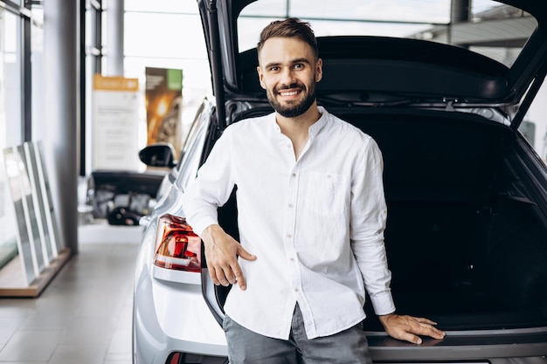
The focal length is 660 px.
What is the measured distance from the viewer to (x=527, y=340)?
1.84 meters

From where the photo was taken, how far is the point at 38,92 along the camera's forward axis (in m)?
6.50

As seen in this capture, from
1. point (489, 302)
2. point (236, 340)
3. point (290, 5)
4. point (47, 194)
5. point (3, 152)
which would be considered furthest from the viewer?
point (47, 194)

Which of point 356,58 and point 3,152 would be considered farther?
point 3,152

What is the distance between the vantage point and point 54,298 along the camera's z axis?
14.2 ft

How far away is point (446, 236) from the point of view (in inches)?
111

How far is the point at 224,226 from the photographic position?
216 cm

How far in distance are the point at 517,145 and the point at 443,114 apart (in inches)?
13.1

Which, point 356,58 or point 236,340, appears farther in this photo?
point 356,58

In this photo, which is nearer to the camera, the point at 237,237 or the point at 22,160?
the point at 237,237

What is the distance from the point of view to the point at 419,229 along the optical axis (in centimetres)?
281

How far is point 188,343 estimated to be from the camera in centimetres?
176

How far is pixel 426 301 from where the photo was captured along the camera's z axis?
262 cm

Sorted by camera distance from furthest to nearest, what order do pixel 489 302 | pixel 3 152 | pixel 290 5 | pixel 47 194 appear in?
pixel 47 194 > pixel 3 152 > pixel 489 302 > pixel 290 5

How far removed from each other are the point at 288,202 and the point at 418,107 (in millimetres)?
893

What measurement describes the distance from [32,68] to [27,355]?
408 cm

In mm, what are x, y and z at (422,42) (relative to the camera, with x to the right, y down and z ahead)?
(510, -478, 2270)

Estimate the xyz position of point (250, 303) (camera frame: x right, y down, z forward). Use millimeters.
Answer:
(-60, 314, 1713)

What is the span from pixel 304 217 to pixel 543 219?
104cm

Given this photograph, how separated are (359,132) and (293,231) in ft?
1.09

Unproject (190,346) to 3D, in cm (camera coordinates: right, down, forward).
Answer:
(-22, 44, 175)

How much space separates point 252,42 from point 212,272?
0.82m

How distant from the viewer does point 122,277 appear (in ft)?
16.1
